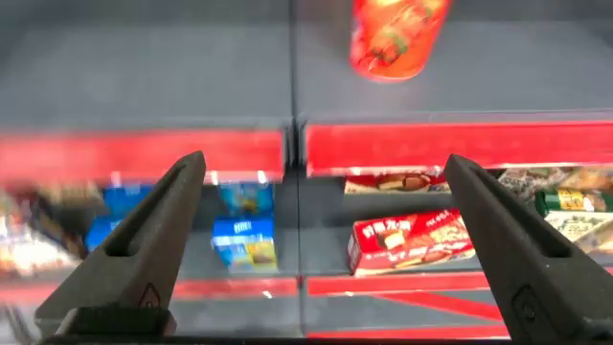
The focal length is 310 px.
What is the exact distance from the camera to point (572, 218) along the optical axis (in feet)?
1.60

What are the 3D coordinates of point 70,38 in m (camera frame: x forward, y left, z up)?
(0.313, 0.237, 0.134)

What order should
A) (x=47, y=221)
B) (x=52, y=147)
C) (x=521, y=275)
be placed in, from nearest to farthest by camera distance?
(x=521, y=275) < (x=52, y=147) < (x=47, y=221)

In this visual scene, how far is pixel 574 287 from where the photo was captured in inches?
2.74

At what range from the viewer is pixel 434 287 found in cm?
57.7

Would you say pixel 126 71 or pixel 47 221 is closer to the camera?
pixel 126 71

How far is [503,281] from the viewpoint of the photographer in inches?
3.52

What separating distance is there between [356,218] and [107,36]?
1.624 ft

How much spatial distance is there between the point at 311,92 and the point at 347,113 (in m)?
0.04

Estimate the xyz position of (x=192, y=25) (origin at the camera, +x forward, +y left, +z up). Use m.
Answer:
(0.320, 0.116, 0.150)

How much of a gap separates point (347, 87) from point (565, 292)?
0.22m

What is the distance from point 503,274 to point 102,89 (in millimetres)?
311

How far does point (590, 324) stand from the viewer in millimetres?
64

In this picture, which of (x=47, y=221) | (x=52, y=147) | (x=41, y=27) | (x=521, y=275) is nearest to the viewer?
(x=521, y=275)

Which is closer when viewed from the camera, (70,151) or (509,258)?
(509,258)

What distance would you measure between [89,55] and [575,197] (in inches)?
27.16

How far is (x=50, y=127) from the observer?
24.5cm

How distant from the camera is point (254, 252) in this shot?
51.3 centimetres

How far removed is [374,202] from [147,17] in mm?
499

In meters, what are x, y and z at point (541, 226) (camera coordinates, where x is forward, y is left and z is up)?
(0.085, -0.065, -0.015)

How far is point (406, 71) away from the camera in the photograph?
256 millimetres

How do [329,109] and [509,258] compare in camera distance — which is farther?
[329,109]

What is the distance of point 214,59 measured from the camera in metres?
0.29
